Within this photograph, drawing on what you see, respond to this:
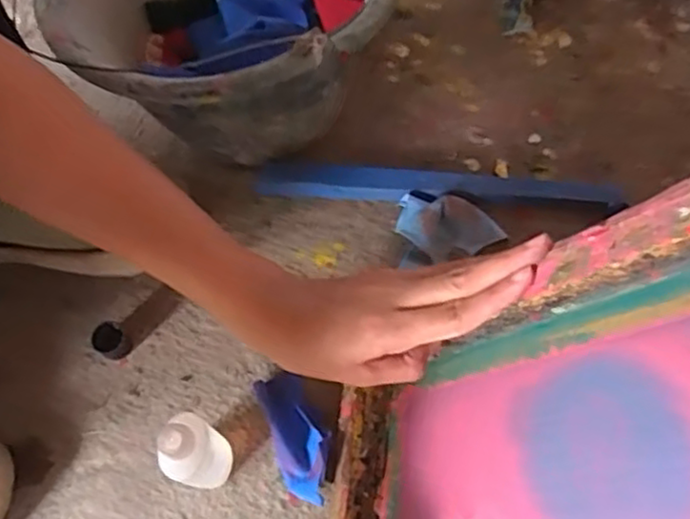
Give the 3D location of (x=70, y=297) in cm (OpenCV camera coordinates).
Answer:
(-21.7, 3.0, 54.3)

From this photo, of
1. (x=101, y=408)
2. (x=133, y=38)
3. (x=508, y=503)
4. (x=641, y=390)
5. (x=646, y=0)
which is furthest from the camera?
(x=646, y=0)

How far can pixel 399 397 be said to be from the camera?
0.466m

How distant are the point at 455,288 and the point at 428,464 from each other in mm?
127

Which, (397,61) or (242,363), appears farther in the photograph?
(397,61)

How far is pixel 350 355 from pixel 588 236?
13.5cm

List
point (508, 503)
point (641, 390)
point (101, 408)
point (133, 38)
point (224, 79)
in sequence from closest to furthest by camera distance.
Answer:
point (641, 390), point (508, 503), point (224, 79), point (101, 408), point (133, 38)

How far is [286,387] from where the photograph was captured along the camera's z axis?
49.2 cm

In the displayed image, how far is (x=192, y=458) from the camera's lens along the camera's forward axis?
15.95 inches

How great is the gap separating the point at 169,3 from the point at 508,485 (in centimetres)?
46.9

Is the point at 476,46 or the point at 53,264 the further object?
the point at 476,46

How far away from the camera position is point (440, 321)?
1.119ft

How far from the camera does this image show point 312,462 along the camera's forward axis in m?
0.477

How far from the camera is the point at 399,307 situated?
0.354 m

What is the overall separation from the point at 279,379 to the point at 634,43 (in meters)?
0.437

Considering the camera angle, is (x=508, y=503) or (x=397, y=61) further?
(x=397, y=61)

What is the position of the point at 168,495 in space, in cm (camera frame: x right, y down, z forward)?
(-12.3, 16.5, 48.2)

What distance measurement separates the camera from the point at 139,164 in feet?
1.179

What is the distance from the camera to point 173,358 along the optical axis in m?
0.523

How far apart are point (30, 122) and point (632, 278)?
0.290 meters

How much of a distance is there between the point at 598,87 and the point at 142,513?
505 millimetres

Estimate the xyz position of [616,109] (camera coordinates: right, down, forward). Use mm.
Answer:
(232, -129, 591)

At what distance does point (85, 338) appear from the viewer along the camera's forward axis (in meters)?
0.528
